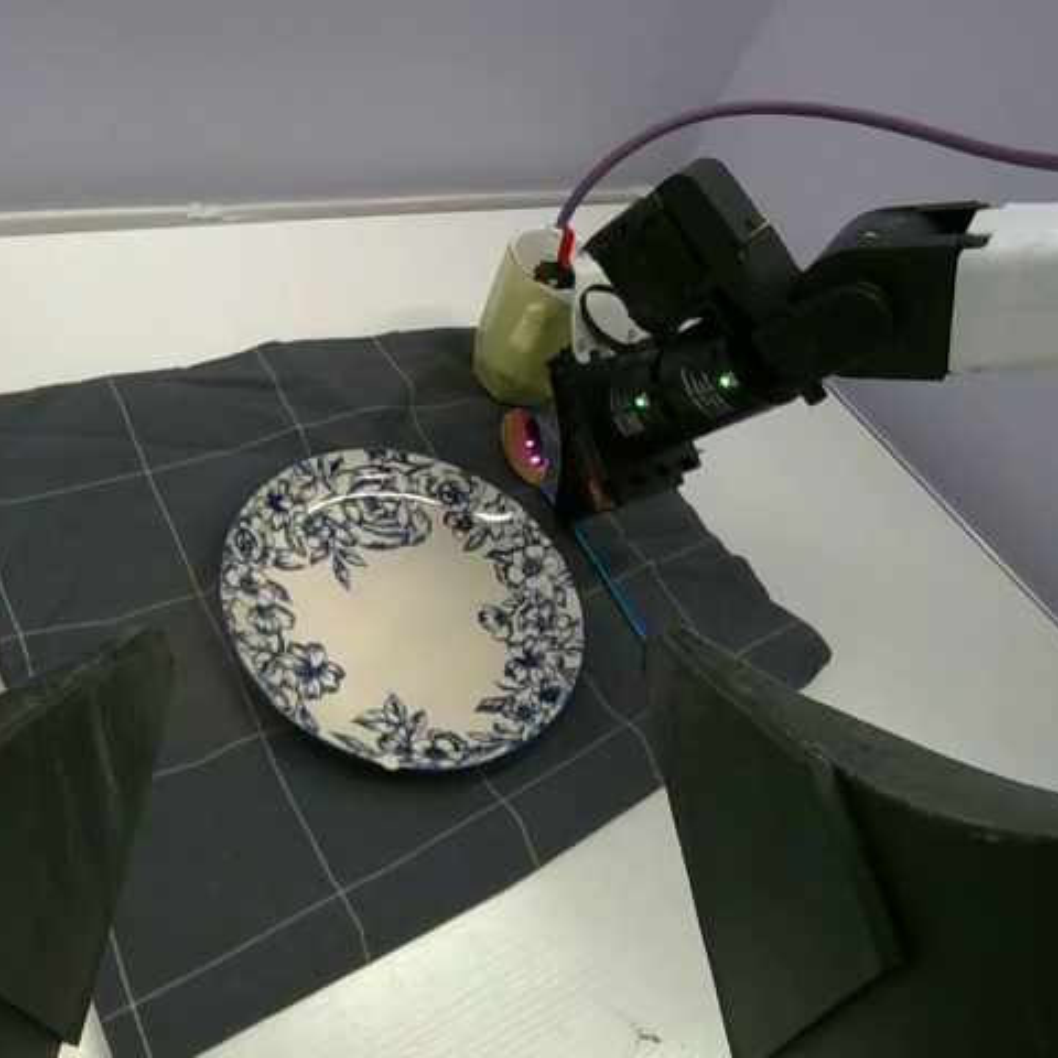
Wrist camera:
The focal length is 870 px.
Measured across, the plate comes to 21.1 cm.
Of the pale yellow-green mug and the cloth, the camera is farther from the pale yellow-green mug.
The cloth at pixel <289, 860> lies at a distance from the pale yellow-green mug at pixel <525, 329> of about 36.4 cm.
